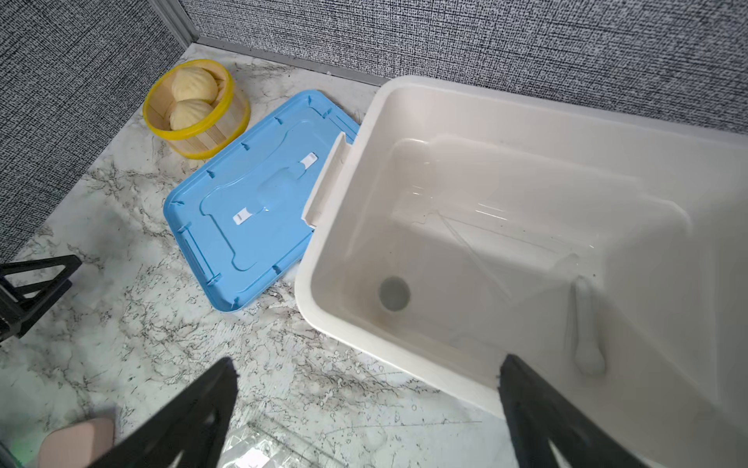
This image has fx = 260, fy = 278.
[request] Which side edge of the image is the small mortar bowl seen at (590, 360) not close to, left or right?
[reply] Left
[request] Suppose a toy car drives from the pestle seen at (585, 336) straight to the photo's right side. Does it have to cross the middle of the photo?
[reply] No
